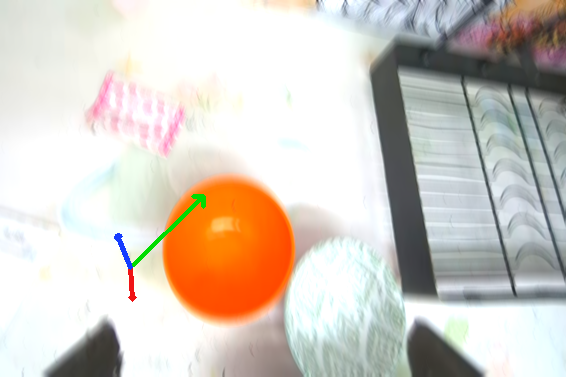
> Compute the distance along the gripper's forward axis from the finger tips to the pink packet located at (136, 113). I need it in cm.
25.7cm.
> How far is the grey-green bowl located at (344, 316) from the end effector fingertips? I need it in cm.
25.2cm.
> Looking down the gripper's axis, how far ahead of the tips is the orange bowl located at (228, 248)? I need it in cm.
17.8cm.
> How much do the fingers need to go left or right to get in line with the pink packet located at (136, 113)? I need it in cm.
13.6cm left.
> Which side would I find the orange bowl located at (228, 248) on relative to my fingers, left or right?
Left.
